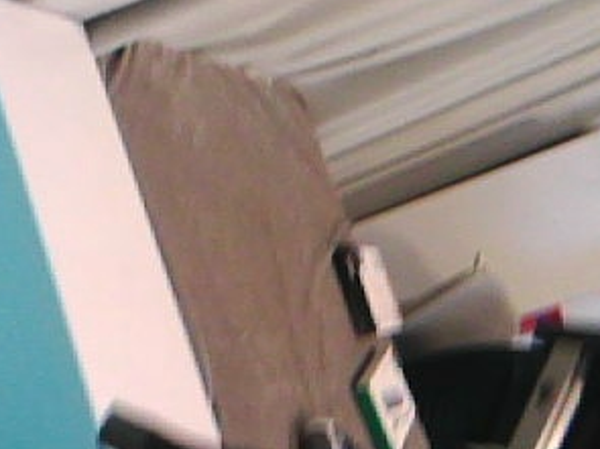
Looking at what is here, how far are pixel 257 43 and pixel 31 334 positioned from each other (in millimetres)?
783

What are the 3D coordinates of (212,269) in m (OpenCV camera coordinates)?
(-0.099, 0.051, 1.119)

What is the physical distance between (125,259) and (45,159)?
0.13 m

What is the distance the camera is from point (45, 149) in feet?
2.79

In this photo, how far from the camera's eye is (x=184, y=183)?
1114mm

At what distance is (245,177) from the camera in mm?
1311

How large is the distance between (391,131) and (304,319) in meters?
0.72

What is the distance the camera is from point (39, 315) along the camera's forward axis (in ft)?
2.03

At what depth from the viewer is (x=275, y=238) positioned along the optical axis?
1.35m

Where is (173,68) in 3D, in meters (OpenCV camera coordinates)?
(-0.152, -0.189, 1.198)

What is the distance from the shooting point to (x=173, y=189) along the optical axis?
1087mm

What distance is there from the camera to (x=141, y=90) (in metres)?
1.09

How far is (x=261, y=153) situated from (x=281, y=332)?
10.99 inches

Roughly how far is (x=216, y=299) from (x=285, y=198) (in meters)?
0.37

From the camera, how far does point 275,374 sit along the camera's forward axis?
1196 millimetres

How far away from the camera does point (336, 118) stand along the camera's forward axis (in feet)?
5.91

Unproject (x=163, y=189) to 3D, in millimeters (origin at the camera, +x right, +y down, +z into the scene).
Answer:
(-146, -37, 1059)
